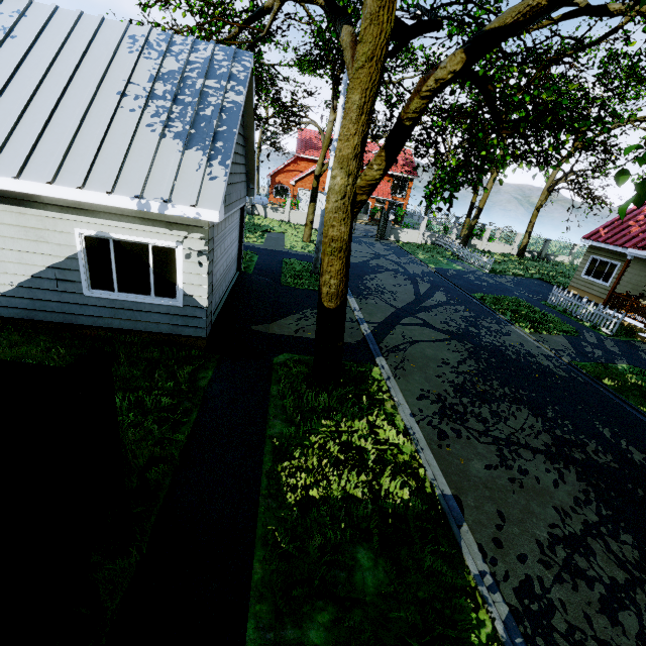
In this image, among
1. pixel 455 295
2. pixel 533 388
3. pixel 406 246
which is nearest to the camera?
pixel 533 388

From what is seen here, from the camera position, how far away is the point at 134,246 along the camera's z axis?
259 inches

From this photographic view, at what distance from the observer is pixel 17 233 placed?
623 centimetres

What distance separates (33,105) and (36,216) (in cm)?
206

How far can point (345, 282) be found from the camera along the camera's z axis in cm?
621

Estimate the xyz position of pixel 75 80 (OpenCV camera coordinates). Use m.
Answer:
(-4.96, -4.86, 6.46)

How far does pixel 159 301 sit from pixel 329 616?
6249 mm

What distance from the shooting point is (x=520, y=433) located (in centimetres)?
700

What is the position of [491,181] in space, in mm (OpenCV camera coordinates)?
(14788, -12479, 28422)

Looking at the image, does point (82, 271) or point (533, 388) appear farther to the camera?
point (533, 388)

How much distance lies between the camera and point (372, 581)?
3.83m

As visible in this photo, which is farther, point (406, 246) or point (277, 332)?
point (406, 246)

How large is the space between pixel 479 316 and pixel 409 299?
3.07 m

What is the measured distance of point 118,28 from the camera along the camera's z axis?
723 cm

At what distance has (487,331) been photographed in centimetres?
1242

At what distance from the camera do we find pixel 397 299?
14250mm

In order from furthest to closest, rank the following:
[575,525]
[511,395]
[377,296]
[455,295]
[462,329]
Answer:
[455,295] → [377,296] → [462,329] → [511,395] → [575,525]

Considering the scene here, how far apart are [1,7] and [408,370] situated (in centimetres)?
1222

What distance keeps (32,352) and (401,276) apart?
16.0 m

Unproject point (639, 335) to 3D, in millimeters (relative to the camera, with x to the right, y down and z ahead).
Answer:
(13807, 551, 14094)

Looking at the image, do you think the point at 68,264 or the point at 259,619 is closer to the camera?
the point at 259,619

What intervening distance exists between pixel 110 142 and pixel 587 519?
10.6 meters

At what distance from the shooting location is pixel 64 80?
635cm
